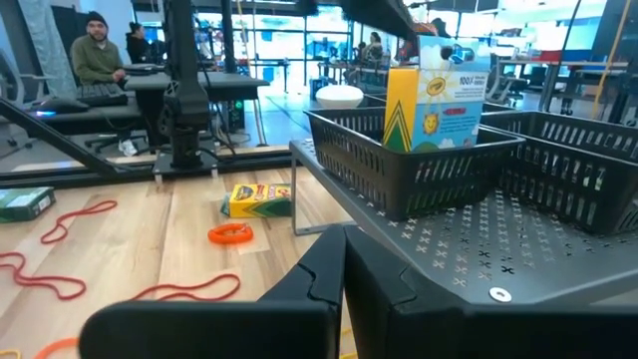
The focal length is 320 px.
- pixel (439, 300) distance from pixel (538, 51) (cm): 498
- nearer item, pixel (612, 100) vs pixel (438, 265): pixel (438, 265)
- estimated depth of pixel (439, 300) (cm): 6
